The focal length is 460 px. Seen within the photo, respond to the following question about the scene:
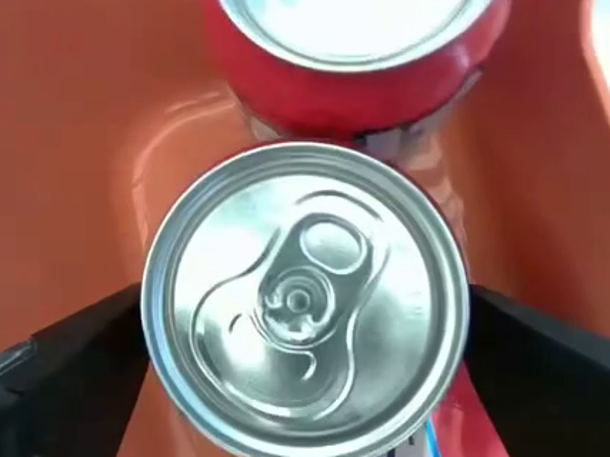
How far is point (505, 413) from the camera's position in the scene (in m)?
0.090

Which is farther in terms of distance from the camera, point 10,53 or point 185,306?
point 10,53

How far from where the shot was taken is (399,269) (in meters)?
0.082

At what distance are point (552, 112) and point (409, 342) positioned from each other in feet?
0.293

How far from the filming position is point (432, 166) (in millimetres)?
194

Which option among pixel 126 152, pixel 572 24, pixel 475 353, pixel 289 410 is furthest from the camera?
pixel 126 152

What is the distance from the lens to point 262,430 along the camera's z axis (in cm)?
7.7

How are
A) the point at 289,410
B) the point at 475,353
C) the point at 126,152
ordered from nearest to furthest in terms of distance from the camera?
the point at 289,410 → the point at 475,353 → the point at 126,152

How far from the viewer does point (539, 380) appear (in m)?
0.081

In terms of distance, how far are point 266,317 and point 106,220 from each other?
0.133 m

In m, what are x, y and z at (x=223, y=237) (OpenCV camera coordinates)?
(-0.015, 0.002, 0.081)

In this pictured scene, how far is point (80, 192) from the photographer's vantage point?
171 millimetres

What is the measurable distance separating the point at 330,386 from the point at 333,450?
10mm

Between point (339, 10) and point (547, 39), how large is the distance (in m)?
0.074

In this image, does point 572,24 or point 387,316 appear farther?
point 572,24

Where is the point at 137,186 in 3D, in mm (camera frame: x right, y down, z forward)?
(-76, -19, 203)

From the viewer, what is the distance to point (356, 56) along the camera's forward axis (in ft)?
0.266

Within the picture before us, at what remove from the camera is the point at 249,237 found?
0.081 meters

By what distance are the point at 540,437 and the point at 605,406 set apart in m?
0.016

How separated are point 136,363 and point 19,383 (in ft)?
0.114

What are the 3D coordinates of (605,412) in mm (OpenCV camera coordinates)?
(41, 25, 69)

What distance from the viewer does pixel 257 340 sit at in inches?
3.10

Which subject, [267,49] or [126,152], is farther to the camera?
[126,152]
